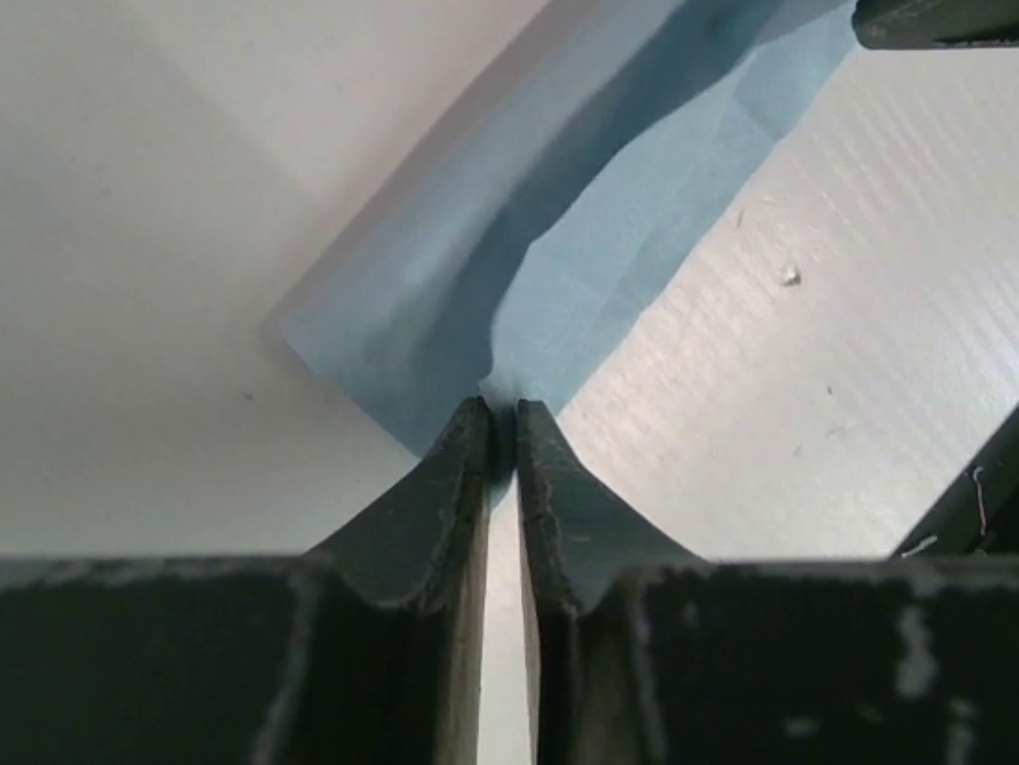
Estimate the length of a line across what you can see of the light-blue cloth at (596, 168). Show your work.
Actual size: about 5.0 cm
Edges: (516, 89), (685, 256)
Size in pixels = sqrt((685 - 516)^2 + (256 - 89)^2) = 238 px
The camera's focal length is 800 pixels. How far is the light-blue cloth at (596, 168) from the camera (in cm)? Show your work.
Distance from the camera = focal length * actual size / size in pixels = 800 * 5.0 / 238 = 16.8 cm
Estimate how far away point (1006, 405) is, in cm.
19.9
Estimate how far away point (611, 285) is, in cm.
16.6
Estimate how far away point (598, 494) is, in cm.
9.7
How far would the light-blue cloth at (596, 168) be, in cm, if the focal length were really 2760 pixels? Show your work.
Distance from the camera = focal length * actual size / size in pixels = 2760 * 5.0 / 238 = 58.0 cm
